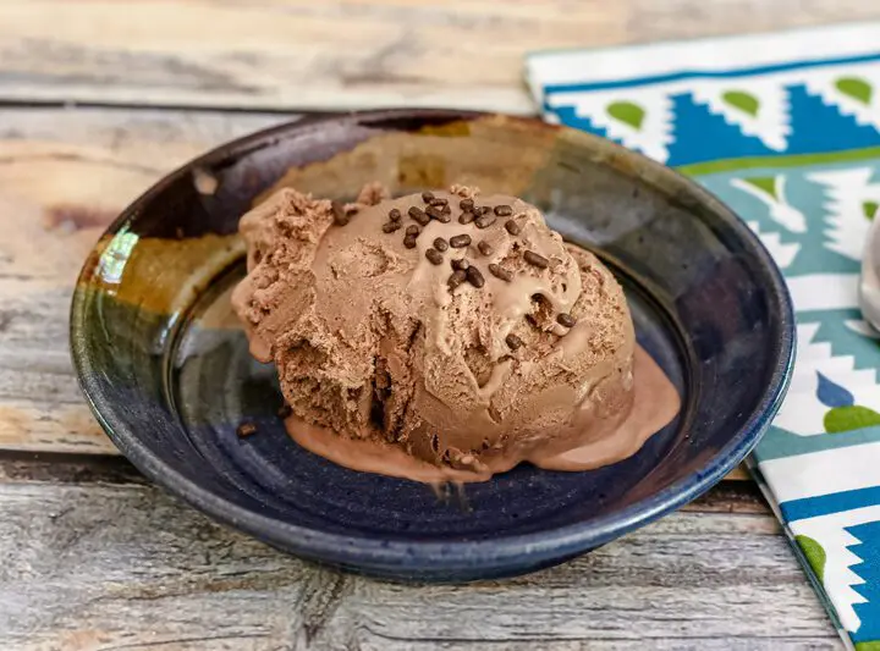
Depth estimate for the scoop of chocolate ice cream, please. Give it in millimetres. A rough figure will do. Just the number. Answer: 350
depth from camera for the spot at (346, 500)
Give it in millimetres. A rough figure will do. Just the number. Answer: 352
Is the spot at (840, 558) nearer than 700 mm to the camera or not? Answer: Yes
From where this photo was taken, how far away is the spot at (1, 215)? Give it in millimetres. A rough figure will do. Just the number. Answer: 453
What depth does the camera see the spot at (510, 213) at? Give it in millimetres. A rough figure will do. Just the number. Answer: 370
